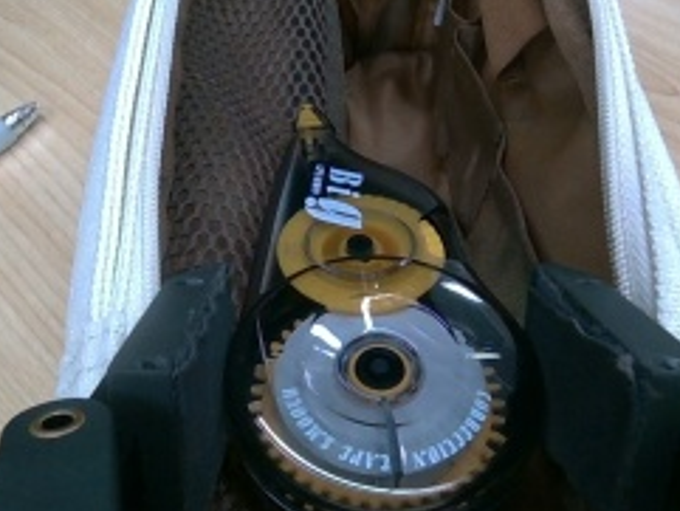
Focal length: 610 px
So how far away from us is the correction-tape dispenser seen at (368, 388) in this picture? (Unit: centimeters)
8.8

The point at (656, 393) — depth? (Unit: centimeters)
6.9

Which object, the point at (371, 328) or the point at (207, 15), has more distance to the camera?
point at (207, 15)

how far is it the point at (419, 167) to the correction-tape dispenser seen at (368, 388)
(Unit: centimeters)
13.8

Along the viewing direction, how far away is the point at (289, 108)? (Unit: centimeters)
15.2

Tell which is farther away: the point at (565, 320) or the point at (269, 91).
point at (269, 91)

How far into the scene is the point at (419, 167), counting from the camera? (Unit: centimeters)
21.6

